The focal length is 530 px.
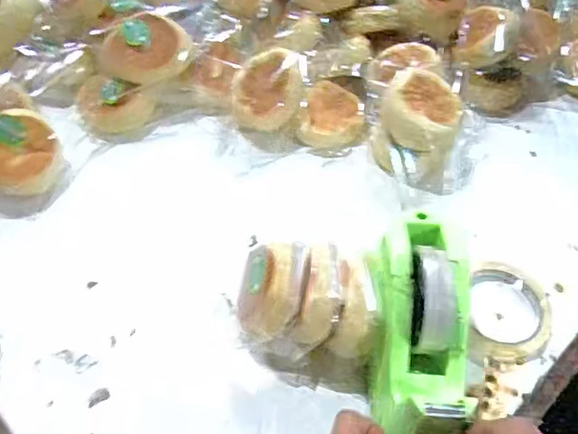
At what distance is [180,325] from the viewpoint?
50.6 cm

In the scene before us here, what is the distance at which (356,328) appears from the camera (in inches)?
17.73

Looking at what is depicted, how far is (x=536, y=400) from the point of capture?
48.0 cm

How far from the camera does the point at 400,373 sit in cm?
42.2

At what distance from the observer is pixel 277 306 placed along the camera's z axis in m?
0.454

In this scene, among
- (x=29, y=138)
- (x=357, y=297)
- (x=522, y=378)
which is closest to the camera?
(x=357, y=297)

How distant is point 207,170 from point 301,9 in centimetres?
25.6

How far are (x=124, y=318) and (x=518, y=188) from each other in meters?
0.457

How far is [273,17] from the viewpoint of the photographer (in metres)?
0.682

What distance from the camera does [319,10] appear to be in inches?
26.90

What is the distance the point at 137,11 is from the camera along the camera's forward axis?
63.1cm

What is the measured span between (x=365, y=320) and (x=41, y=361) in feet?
0.955

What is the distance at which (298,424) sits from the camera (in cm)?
46.7

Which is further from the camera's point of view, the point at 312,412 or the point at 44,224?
the point at 44,224

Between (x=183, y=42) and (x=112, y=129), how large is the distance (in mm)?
136

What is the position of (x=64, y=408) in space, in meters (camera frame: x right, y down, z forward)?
(-0.191, 0.163, 0.456)

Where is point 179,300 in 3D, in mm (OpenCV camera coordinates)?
(-107, 81, 520)

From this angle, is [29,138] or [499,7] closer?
[29,138]

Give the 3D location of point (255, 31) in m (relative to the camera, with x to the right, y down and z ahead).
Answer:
(-0.043, -0.234, 0.674)

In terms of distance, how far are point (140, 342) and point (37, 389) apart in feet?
0.304

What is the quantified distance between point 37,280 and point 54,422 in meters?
0.141

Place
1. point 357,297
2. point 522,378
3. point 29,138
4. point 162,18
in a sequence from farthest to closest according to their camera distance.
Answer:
1. point 162,18
2. point 29,138
3. point 522,378
4. point 357,297

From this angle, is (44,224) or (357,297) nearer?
(357,297)
